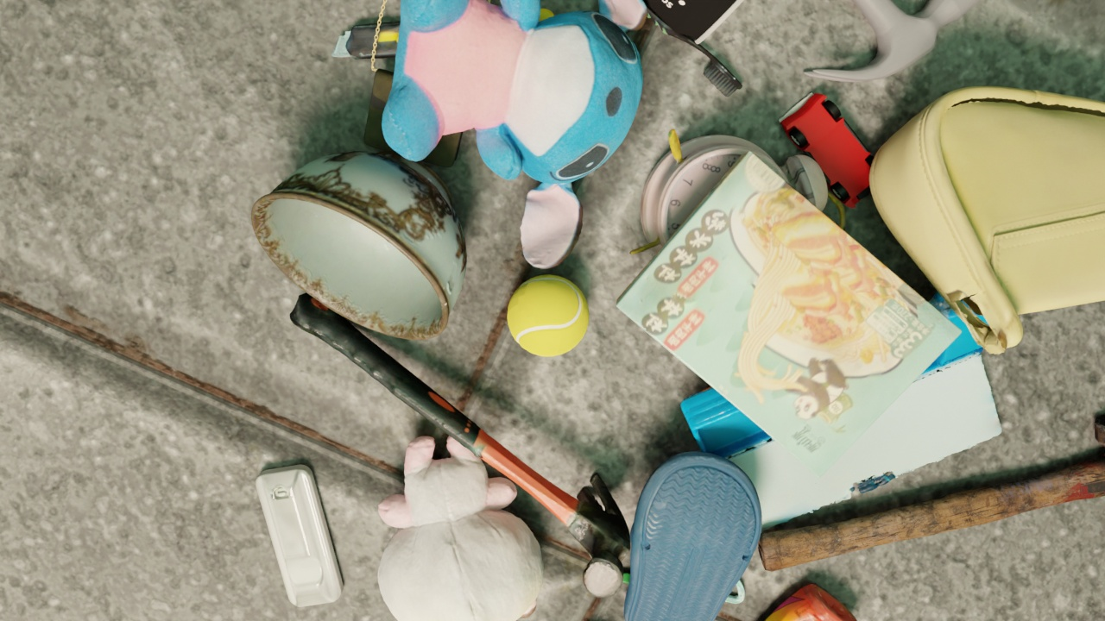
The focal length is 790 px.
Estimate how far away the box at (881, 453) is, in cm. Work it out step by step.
Edges: (704, 450), (974, 341)
Real span: about 24.3 cm
Span in pixels = sqrt((974 - 704)^2 + (450 - 341)^2) = 291 px
Distance from the camera = focal length * real span / span in pixels = 790 * 24.3 / 291 = 66.0 cm
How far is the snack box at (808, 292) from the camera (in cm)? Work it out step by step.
Edges: (682, 224), (891, 405)
Real span: about 19.9 cm
Span in pixels = sqrt((891 - 682)^2 + (405 - 224)^2) = 276 px
Distance from the camera = focal length * real span / span in pixels = 790 * 19.9 / 276 = 57.0 cm
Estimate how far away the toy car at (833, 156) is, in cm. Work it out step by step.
Edges: (798, 102), (868, 193)
Real span: about 9.0 cm
Span in pixels = sqrt((868 - 798)^2 + (193 - 102)^2) = 115 px
Distance from the camera = focal length * real span / span in pixels = 790 * 9.0 / 115 = 61.8 cm
